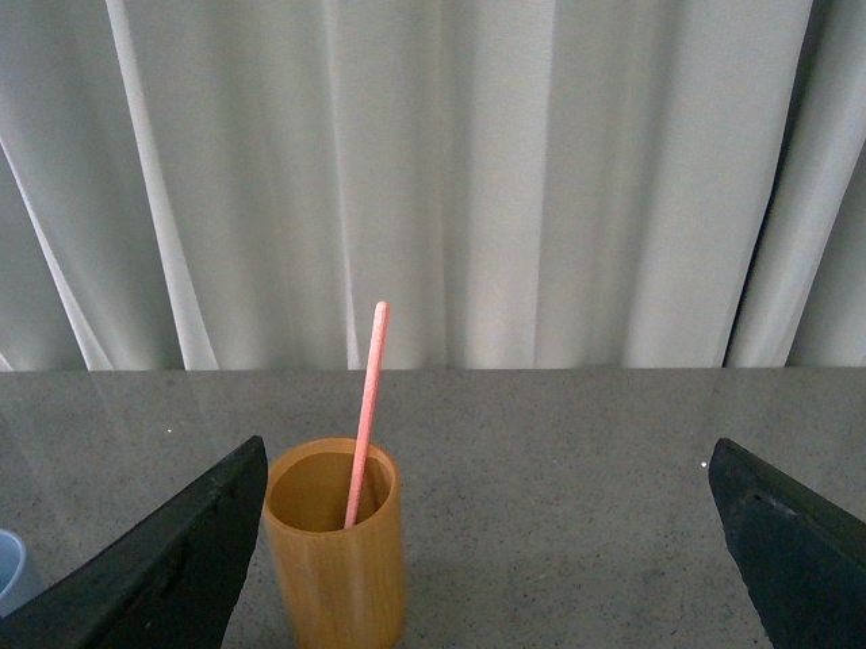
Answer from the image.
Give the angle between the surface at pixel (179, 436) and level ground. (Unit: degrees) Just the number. 0
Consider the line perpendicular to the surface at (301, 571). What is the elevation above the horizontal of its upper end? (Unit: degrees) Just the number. 0
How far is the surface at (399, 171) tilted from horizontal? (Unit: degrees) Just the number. 89
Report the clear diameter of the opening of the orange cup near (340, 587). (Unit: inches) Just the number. 2.9
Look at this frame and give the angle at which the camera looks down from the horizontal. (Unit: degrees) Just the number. 29
